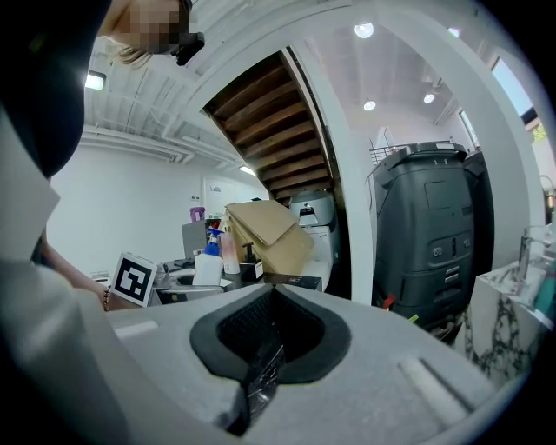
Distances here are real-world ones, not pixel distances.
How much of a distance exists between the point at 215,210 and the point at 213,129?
1773 mm

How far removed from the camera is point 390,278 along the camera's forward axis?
1.757 feet

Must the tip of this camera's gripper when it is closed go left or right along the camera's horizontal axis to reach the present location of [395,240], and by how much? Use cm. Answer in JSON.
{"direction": "right", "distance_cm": 61.1}

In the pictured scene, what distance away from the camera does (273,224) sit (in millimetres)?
644

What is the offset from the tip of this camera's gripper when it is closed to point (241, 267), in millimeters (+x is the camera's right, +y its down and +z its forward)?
(-129, 123, 361)

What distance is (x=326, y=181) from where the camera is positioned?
7.360 ft

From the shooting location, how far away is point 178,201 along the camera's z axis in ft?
7.368

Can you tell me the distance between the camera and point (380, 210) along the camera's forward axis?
0.665m

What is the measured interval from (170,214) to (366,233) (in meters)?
2.908

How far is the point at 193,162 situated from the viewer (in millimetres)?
2514

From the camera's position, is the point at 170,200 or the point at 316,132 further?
the point at 170,200

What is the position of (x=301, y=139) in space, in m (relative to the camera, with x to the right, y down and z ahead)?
(0.358, -1.178, 1.719)

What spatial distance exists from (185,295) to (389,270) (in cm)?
85.3

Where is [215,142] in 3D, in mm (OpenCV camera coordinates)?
(-1253, -1582, 2314)

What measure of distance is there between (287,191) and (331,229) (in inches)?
58.99

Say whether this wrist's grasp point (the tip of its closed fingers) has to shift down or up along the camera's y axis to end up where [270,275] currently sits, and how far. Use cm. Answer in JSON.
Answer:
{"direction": "down", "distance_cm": 16.1}

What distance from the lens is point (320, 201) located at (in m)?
1.387

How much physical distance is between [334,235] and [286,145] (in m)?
1.489

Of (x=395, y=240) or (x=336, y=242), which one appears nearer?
(x=395, y=240)

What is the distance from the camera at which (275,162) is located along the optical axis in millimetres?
2038

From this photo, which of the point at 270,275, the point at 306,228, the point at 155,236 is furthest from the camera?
the point at 155,236

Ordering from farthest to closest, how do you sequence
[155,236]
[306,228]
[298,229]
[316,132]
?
[155,236], [316,132], [306,228], [298,229]

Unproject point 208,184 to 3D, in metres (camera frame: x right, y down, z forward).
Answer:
(-1.608, -0.841, 2.834)

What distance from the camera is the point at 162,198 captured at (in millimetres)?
1976

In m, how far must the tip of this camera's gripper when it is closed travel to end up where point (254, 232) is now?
0.410

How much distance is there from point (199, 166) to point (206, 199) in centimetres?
79.2

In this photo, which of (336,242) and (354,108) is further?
(354,108)
